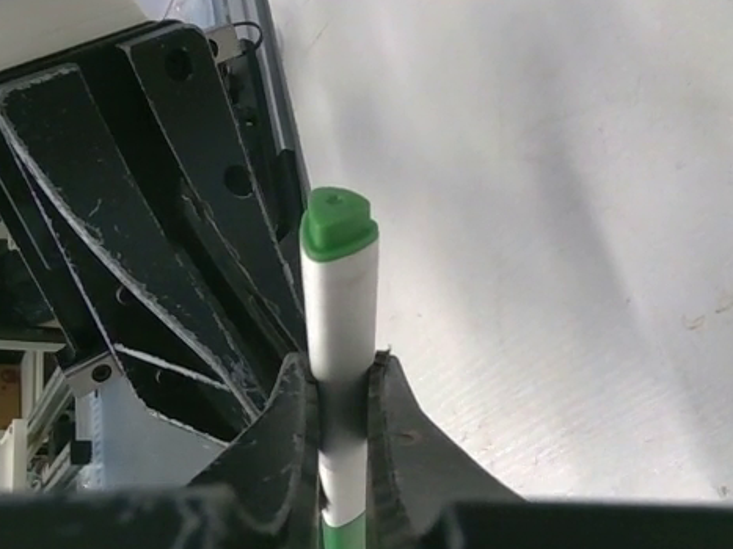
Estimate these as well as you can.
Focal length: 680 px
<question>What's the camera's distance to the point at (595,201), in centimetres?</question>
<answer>approx. 27.3 centimetres</answer>
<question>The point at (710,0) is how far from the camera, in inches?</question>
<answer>approx. 9.6 inches</answer>
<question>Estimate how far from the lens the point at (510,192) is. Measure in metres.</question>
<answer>approx. 0.309 metres</answer>
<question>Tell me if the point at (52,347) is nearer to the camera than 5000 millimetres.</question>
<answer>yes</answer>
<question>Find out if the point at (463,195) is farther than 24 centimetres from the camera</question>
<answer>yes</answer>
